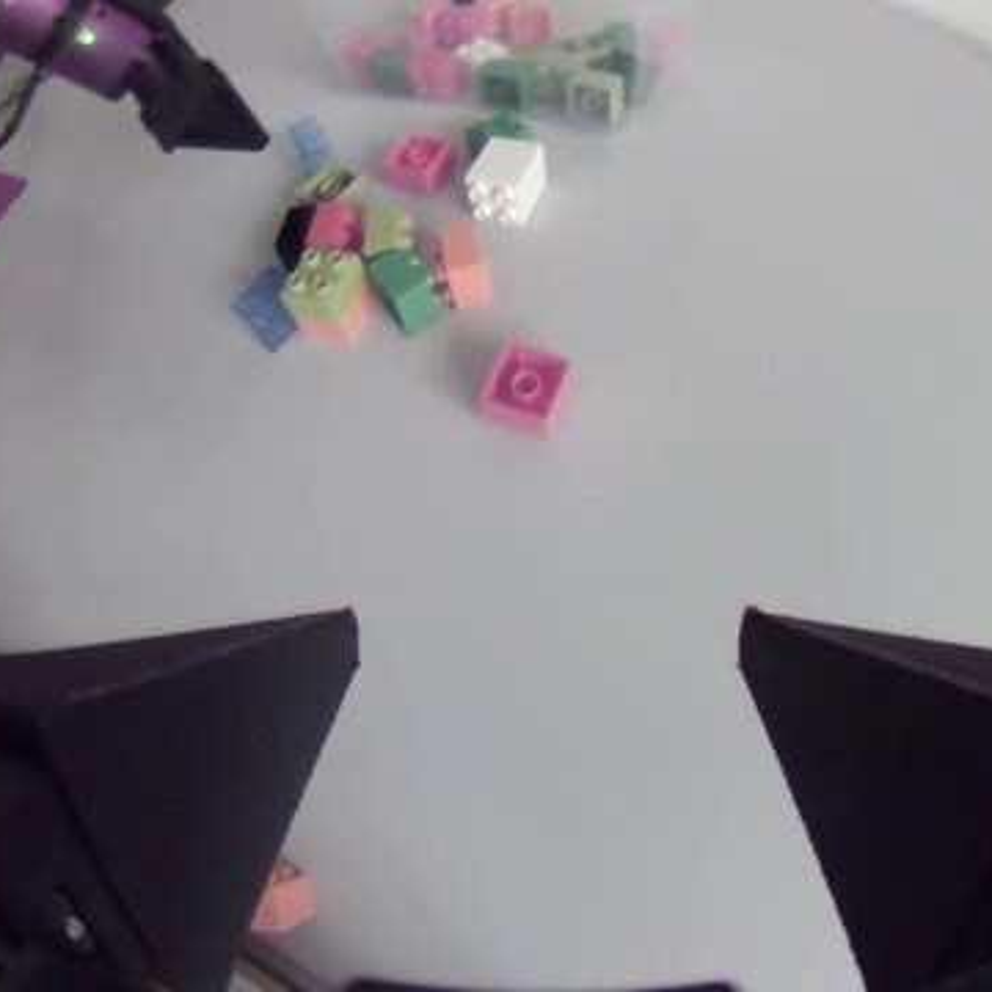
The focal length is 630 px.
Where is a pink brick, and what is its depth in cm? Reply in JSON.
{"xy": [522, 389], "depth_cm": 27.7}
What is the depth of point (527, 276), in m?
0.320
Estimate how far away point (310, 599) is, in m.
0.260
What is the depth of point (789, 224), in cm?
32.7
